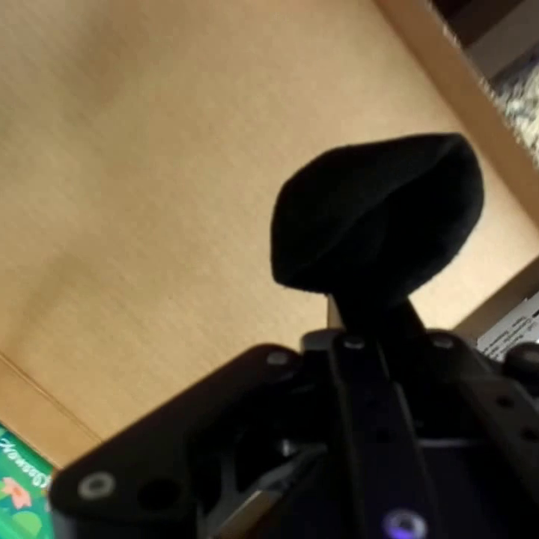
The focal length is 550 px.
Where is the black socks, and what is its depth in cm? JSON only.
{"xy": [377, 217], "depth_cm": 13.3}
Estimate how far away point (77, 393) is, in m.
0.356
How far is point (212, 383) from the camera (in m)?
0.112
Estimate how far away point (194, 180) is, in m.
0.333
